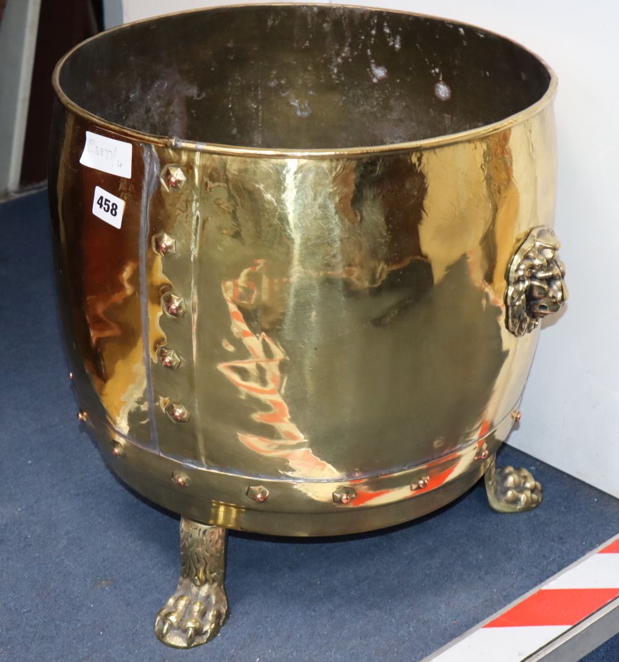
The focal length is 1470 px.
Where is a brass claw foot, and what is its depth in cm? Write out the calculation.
Pixel: (196, 588)
Edge pixels: (184, 646), (208, 525)
Size in pixels = sqrt((208 - 184)^2 + (646 - 525)^2) = 123 px
Physical size ≈ 10.7 cm
Distance from the camera = focal length * physical size / size in pixels = 1470 * 10.7 / 123 = 127.9 cm
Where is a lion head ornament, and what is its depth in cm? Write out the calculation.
Pixel: (534, 282)
Edge pixels: (522, 335), (548, 227)
Size in pixels = sqrt((548 - 522)^2 + (335 - 227)^2) = 111 px
Physical size ≈ 8.9 cm
Distance from the camera = focal length * physical size / size in pixels = 1470 * 8.9 / 111 = 117.9 cm
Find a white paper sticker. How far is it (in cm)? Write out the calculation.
Pixel: (107, 154)
Edge pixels: (84, 145), (130, 164)
Size in pixels = sqrt((130 - 84)^2 + (164 - 145)^2) = 50 px
Physical size ≈ 3.9 cm
Distance from the camera = focal length * physical size / size in pixels = 1470 * 3.9 / 50 = 114.7 cm
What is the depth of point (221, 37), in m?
1.45
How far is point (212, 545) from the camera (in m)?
1.27
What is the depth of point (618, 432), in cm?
143.9
